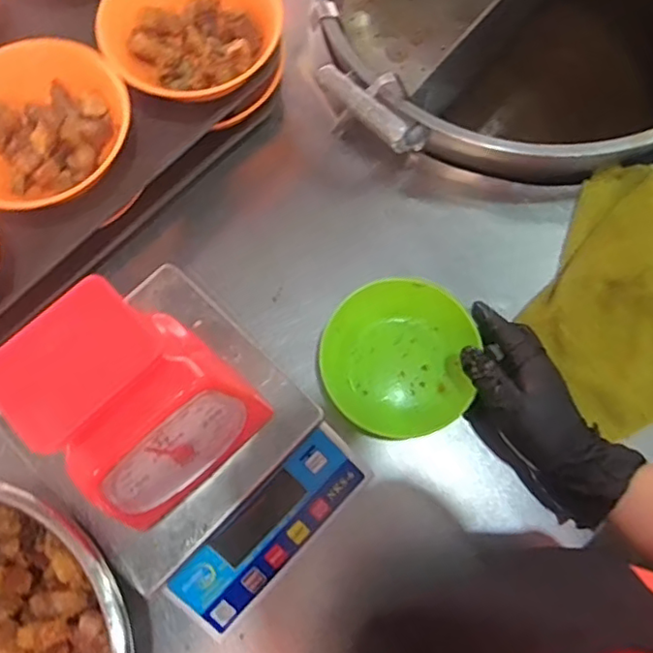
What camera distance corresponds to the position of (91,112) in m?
0.527

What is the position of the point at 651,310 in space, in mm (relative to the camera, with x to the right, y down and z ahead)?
(299, -15, 556)

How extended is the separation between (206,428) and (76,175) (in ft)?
0.879

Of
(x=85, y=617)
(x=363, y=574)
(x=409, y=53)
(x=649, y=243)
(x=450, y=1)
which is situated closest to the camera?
(x=85, y=617)

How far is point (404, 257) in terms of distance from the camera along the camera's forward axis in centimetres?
58.2

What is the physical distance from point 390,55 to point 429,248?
1.040 feet

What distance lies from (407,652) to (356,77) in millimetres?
501

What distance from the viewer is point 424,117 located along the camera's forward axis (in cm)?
58.0

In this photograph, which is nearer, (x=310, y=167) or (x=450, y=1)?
(x=310, y=167)

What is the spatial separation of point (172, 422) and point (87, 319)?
86 mm

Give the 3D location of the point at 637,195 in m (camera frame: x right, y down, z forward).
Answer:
(0.303, -0.128, 0.588)

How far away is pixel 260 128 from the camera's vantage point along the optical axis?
0.612 m

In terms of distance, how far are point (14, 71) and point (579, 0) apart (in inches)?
29.48

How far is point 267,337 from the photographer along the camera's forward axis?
564mm

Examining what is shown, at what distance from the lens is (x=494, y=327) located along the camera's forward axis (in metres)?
0.503

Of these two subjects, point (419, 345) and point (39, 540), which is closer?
point (39, 540)

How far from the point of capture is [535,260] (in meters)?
0.571

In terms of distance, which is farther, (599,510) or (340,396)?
(340,396)

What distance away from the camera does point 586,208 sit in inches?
23.23

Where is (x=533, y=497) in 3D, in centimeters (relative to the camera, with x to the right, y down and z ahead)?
(17.5, 14.5, 51.2)

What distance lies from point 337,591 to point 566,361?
0.284 meters

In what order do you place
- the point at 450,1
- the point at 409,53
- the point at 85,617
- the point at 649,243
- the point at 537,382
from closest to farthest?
the point at 85,617 → the point at 537,382 → the point at 649,243 → the point at 409,53 → the point at 450,1

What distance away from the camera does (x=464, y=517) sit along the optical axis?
0.509 meters
